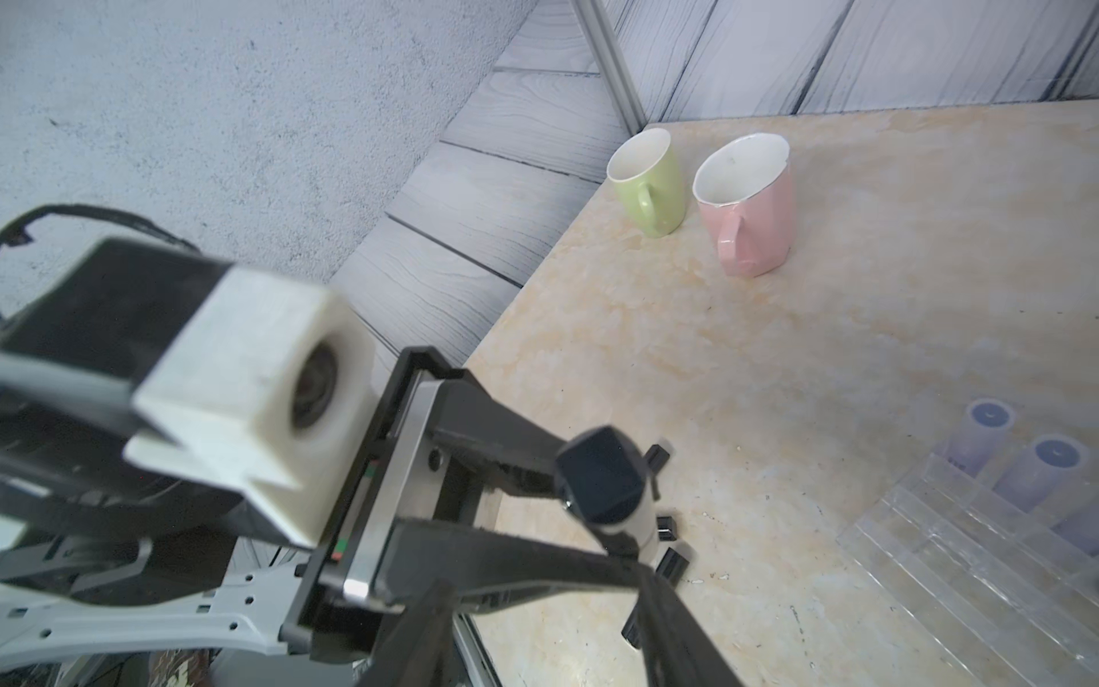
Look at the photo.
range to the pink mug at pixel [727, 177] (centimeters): 38
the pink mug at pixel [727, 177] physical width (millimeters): 81
